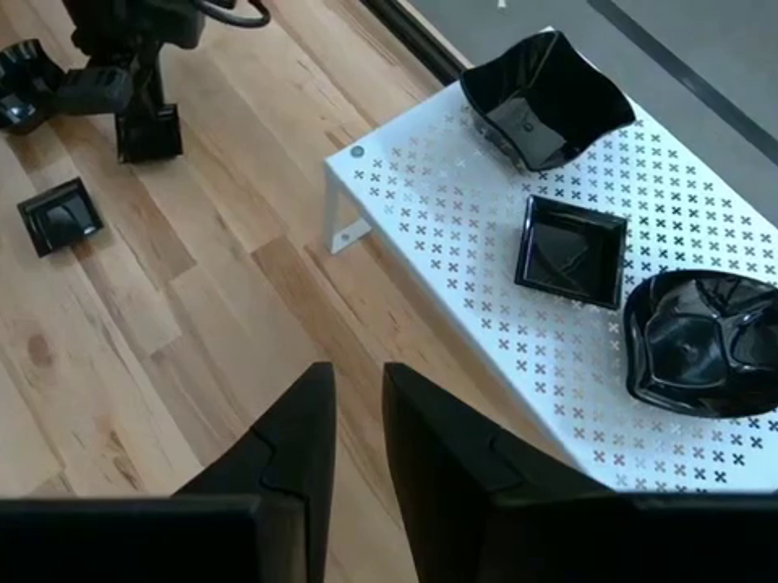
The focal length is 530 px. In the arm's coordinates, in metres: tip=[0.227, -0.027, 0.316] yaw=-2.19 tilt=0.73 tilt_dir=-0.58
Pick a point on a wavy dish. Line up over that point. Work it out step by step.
Wavy dish: pixel (545, 97)
Going straight down, the gripper lands at: (344, 463)
Offset right in the image ≈ 0.141 m
Offset up in the image ≈ 0.234 m
Image right, in the arm's axes = (cos(yaw), sin(yaw)) = (cos(-2.19), sin(-2.19)) = (-0.580, -0.814)
Image up, in the arm's axes = (-sin(yaw), cos(yaw)) = (0.814, -0.580)
Move = offset right × image right + offset up × image up = 0.141 × (-0.580, -0.814) + 0.234 × (0.814, -0.580) = (0.109, -0.250) m
Target = tip + move = (0.227, -0.027) + (0.109, -0.250) = (0.336, -0.277) m
Distance to move = √(0.109² + (-0.250)²) = 0.273 m
Lined up already (within 0.02 m)? 0.273 ≥ 0.02, so no
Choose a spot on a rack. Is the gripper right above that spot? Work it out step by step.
Rack: pixel (467, 245)
Going straight down, the gripper lands at: (344, 463)
Offset right in the image ≈ 0.080 m
Offset up in the image ≈ 0.128 m
Image right, in the arm's axes = (cos(yaw), sin(yaw)) = (cos(-2.19), sin(-2.19)) = (-0.580, -0.814)
Image up, in the arm's axes = (-sin(yaw), cos(yaw)) = (0.814, -0.580)
Move = offset right × image right + offset up × image up = 0.080 × (-0.580, -0.814) + 0.128 × (0.814, -0.580) = (0.058, -0.139) m
Target = tip + move = (0.227, -0.027) + (0.058, -0.139) = (0.285, -0.166) m
Distance to move = √(0.058² + (-0.139)²) = 0.151 m
Lined up (within 0.02 m)? 0.151 ≥ 0.02, so no
